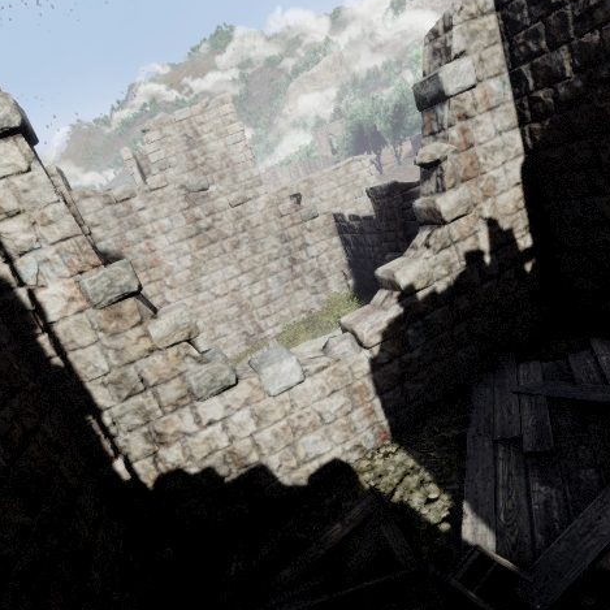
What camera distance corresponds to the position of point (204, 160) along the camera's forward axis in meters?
19.3

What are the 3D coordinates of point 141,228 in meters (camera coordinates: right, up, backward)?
(-5.69, 2.62, -14.27)

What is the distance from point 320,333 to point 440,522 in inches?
359

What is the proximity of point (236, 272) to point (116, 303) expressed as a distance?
9805 mm

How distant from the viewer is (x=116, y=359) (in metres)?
5.87

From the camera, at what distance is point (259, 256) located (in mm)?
15796

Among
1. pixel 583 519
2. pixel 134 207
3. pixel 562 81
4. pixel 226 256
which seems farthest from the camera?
pixel 226 256

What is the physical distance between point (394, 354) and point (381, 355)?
0.27 meters

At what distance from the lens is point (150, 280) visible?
47.7ft

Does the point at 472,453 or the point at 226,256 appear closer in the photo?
the point at 472,453

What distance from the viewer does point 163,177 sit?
47.0 feet

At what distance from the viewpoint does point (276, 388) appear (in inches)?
263

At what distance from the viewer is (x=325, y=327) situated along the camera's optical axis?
14.7 m

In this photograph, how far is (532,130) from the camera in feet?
25.0

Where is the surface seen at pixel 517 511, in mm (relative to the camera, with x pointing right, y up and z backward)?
(2576, -2538, -5089)

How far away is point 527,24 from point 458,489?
289 inches

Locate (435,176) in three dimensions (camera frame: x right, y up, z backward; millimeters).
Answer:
(2311, 2292, -7668)

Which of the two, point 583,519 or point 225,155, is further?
point 225,155

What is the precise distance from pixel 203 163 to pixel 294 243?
673cm

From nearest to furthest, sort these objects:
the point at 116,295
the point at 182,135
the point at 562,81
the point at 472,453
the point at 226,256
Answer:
the point at 116,295 → the point at 472,453 → the point at 562,81 → the point at 226,256 → the point at 182,135

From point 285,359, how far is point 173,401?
1.84 meters

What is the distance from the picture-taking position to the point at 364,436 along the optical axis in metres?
7.44

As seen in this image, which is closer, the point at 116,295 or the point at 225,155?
the point at 116,295
